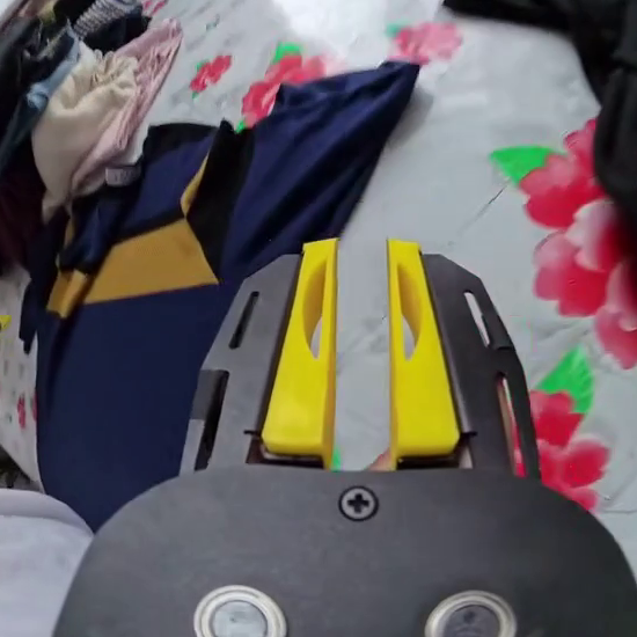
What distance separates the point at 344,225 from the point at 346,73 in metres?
0.20

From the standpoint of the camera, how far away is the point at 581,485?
207 millimetres

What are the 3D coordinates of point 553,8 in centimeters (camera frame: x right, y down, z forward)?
(27.2, -34.5, 19.2)

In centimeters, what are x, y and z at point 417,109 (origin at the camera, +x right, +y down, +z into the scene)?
(10.7, -22.5, 29.3)

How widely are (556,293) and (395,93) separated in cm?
25.9

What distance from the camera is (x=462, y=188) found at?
269 mm

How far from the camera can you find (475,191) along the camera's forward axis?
26.4cm

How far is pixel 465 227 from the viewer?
0.27 m

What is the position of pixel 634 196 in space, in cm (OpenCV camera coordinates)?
(24.4, -8.1, 16.2)

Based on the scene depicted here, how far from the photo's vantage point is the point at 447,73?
0.917 feet

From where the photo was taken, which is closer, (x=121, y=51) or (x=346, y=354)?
(x=346, y=354)

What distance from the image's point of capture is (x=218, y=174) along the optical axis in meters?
0.38

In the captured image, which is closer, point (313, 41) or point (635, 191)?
point (635, 191)

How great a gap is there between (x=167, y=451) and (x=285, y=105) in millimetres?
469

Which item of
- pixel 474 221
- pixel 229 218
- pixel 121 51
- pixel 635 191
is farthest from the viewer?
pixel 121 51

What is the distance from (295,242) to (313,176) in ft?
0.23

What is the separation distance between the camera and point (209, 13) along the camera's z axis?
515 mm

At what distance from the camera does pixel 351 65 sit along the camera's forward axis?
335 millimetres

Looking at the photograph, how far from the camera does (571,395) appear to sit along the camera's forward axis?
0.22 metres

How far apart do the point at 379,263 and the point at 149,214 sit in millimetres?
368

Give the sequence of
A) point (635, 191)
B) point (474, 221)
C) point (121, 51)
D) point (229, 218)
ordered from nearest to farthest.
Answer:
1. point (635, 191)
2. point (474, 221)
3. point (229, 218)
4. point (121, 51)

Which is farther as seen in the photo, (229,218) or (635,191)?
(229,218)

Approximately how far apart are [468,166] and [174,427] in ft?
1.47
